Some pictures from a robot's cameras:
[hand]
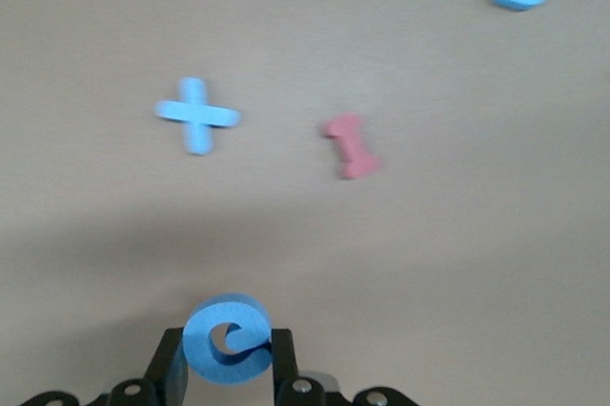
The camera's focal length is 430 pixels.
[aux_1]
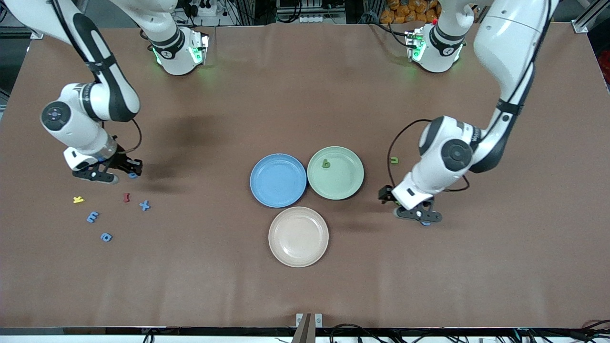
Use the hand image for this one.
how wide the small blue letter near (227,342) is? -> 31 millimetres.
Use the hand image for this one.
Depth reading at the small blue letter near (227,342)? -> 152 millimetres.
